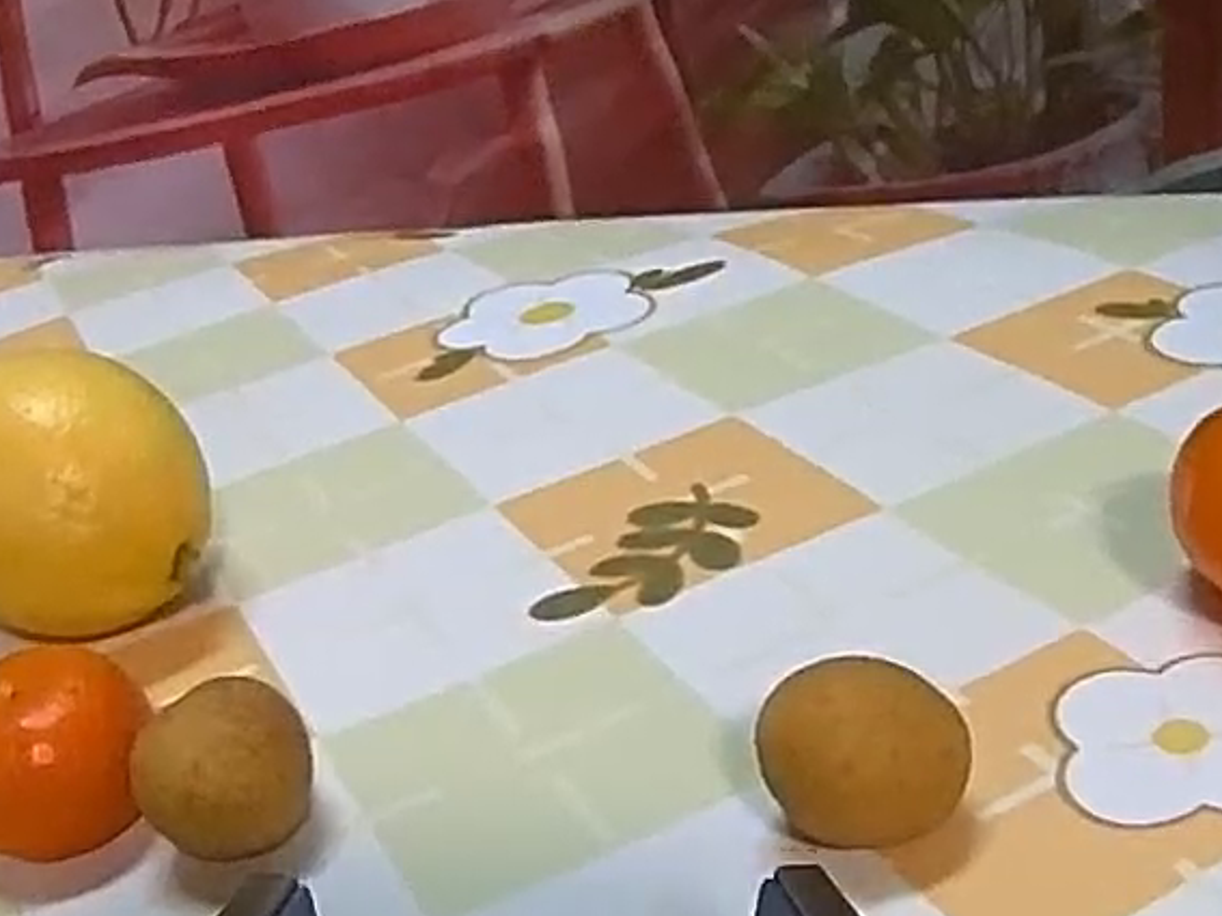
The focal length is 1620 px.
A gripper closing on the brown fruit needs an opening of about 2.9 centimeters.
